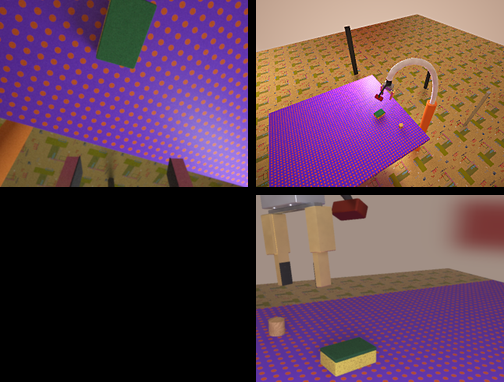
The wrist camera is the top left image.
[request] Has the sponge seen at (x=124, y=29) got more than 49 cm of space between it and the camera?
[reply] No.
[request] What is the depth value of the point at (x=103, y=171) in centimetres? Answer in a sentence.
[reply] The distance from the camera to the point at (x=103, y=171) comes out to 173.3 cm.
[request] Do you think the point at (x=48, y=177) or the point at (x=52, y=26) is closer to the camera? Answer in a sentence.
[reply] Of the point at (x=48, y=177) and the point at (x=52, y=26), nearest the camera position is the point at (x=52, y=26).
[request] What's the distance from my viewpoint to the point at (x=49, y=30) in centimetres? Answer in a sentence.
[reply] The range from the camera to the point at (x=49, y=30) is 23.4 cm.
[request] At what distance from the camera does the point at (x=184, y=118) appear in centimetres? Answer in a sentence.
[reply] Measured from the camera, the point at (x=184, y=118) is 33.6 cm away.
[request] Tell me which of the point at (x=4, y=168) and the point at (x=229, y=36) sits nearer to the lens. Answer in a sentence.
[reply] In this photo, of the point at (x=4, y=168) and the point at (x=229, y=36), the one closer to the camera is the point at (x=229, y=36).
[request] Estimate the true distance between the point at (x=4, y=168) and the sponge seen at (x=124, y=29). Use centimetres. Answer in a sentence.
[reply] A string stretched from the point at (x=4, y=168) to the sponge seen at (x=124, y=29) would measure 47.5 cm.
